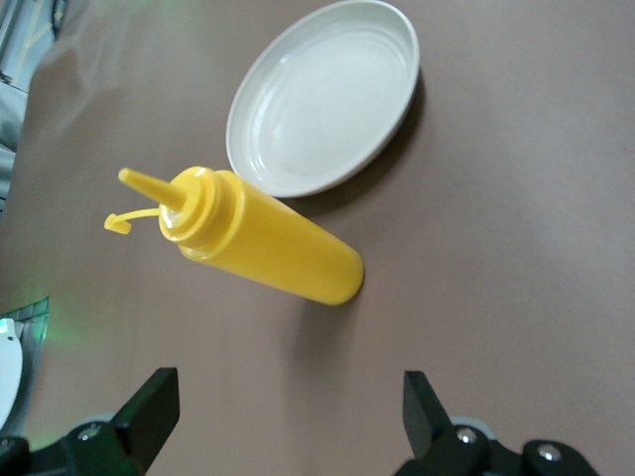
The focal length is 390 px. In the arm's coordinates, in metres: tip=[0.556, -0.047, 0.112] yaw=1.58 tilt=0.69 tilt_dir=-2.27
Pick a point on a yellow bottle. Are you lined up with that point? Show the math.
Yellow bottle: at (264, 243)
Going straight down, the gripper lands at: (392, 372)
Gap right in the image ≈ -0.021 m
Gap up in the image ≈ 0.065 m
Image right, in the arm's axes = (cos(yaw), sin(yaw)) = (cos(1.58), sin(1.58)) = (-0.009, 1.000)
Image up, in the arm's axes = (-sin(yaw), cos(yaw)) = (-1.000, -0.009)
Move = gap right × image right + gap up × image up = -0.021 × (-0.009, 1.000) + 0.065 × (-1.000, -0.009) = (-0.065, -0.022) m
Target = tip + move = (0.556, -0.047) + (-0.065, -0.022) = (0.491, -0.069) m
Distance to move = √((-0.065)² + (-0.022)²) = 0.069 m
Lined up (within 0.02 m)? 0.069 ≥ 0.02, so no
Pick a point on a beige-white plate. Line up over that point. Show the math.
Beige-white plate: at (323, 95)
Going straight down, the gripper lands at: (392, 372)
Gap right in the image ≈ -0.052 m
Gap up in the image ≈ 0.246 m
Image right, in the arm's axes = (cos(yaw), sin(yaw)) = (cos(1.58), sin(1.58)) = (-0.009, 1.000)
Image up, in the arm's axes = (-sin(yaw), cos(yaw)) = (-1.000, -0.009)
Move = gap right × image right + gap up × image up = -0.052 × (-0.009, 1.000) + 0.246 × (-1.000, -0.009) = (-0.246, -0.054) m
Target = tip + move = (0.556, -0.047) + (-0.246, -0.054) = (0.310, -0.101) m
Distance to move = √((-0.246)² + (-0.054)²) = 0.252 m
Lined up before moving (within 0.02 m)? 0.252 ≥ 0.02, so no
